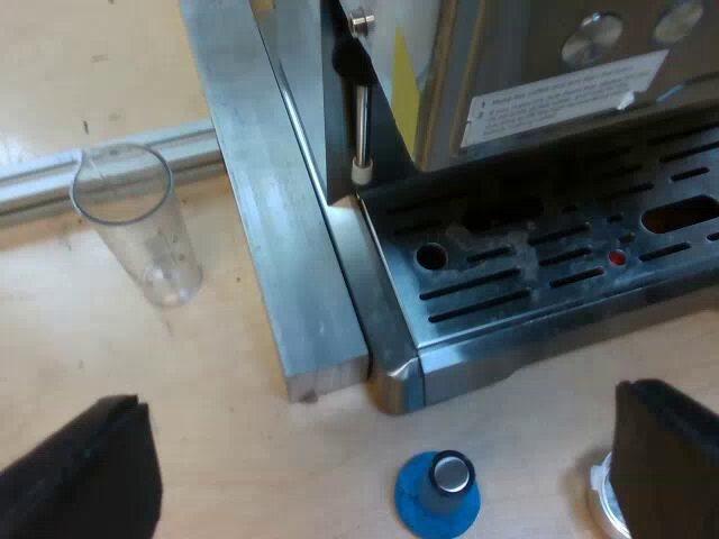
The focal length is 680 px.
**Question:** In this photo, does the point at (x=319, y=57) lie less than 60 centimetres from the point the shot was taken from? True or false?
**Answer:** true

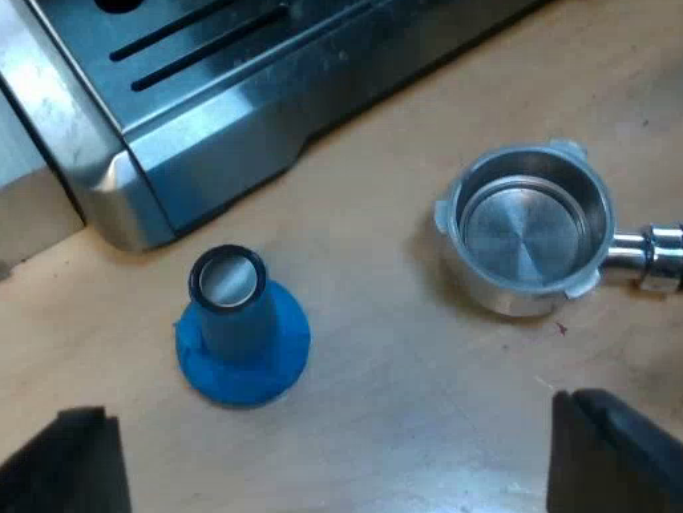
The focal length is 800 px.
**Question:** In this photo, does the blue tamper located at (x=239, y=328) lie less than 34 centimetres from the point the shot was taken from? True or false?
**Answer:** true

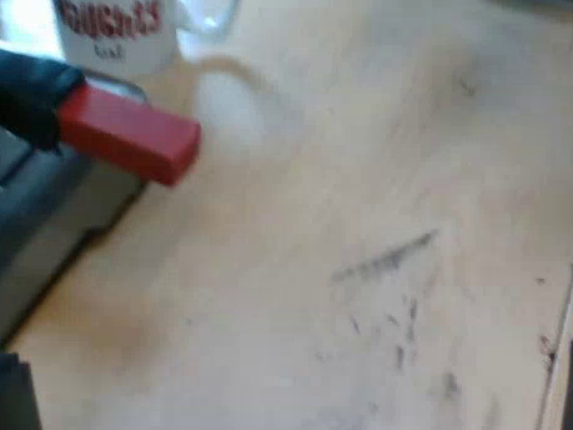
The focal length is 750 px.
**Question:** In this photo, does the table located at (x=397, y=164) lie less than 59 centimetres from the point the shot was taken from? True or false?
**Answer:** true

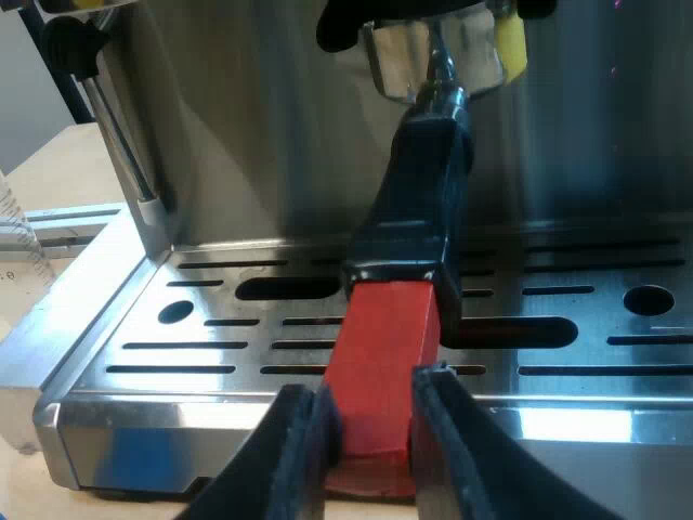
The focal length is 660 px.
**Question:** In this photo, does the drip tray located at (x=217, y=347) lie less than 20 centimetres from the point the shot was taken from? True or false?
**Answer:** false

